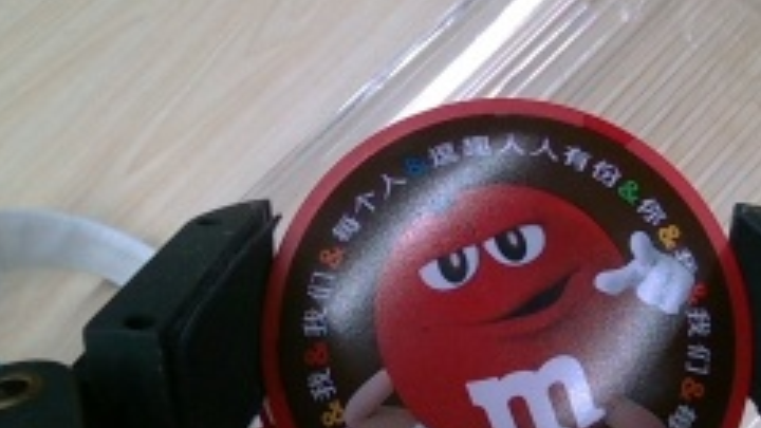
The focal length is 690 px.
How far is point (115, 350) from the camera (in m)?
0.066
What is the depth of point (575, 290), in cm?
8.3
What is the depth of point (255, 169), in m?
0.293
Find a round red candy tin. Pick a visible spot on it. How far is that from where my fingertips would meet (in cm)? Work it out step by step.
Where the fingertips would meet: pixel (518, 263), depth ≈ 11.2 cm
Round red candy tin: pixel (508, 331), depth ≈ 8.2 cm
Ahead = object depth - fingertip depth = 8.2 - 11.2 = -3.0 cm
Right of the fingertips ≈ -0.4 cm
Down from the fingertips ≈ 0.8 cm
Straight-line distance = √(ahead² + right² + down²) = √((-3.0)² + (-0.4)² + 0.8²) = 3.1 cm
